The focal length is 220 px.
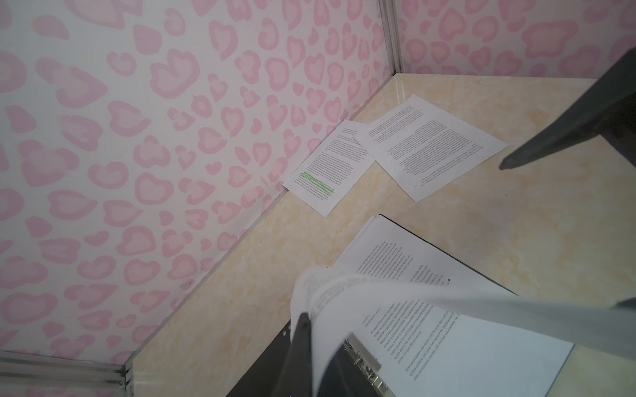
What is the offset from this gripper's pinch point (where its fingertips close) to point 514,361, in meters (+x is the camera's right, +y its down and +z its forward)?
(0.258, 0.141, 0.185)

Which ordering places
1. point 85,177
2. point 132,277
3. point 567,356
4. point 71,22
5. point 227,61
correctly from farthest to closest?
point 132,277 → point 227,61 → point 85,177 → point 71,22 → point 567,356

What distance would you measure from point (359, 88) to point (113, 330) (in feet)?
3.042

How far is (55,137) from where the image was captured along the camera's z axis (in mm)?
378

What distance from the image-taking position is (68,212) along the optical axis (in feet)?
1.376

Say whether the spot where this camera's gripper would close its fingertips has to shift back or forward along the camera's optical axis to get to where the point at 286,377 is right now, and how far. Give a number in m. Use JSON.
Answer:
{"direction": "back", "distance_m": 0.032}

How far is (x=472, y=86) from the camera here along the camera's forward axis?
1.886 ft

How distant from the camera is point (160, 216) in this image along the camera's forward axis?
51.7 centimetres

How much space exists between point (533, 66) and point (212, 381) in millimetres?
986

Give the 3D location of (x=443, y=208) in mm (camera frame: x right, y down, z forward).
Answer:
(258, 20, 430)

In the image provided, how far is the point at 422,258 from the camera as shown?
392mm

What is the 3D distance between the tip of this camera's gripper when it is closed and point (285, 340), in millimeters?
384

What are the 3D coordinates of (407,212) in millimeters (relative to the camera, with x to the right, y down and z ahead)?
(201, 27, 458)

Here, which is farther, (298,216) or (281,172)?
(281,172)

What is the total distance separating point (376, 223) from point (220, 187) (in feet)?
1.296

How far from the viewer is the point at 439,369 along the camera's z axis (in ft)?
0.999

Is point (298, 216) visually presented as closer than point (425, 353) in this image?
No

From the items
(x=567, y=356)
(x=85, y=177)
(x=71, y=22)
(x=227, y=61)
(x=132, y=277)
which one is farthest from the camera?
(x=132, y=277)

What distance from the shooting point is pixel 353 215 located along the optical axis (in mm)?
513

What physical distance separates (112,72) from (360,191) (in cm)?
53.2

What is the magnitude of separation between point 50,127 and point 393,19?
86.1cm

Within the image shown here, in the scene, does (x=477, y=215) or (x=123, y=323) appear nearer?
(x=477, y=215)

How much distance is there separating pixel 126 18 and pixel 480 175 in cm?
69.6

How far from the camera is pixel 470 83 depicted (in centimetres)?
58.4

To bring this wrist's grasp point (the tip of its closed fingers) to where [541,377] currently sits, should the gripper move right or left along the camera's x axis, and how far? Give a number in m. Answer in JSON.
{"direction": "right", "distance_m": 0.275}

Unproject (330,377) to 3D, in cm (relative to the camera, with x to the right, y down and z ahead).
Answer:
(0.6, 4.7, 6.2)

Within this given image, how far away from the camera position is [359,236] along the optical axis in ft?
1.559
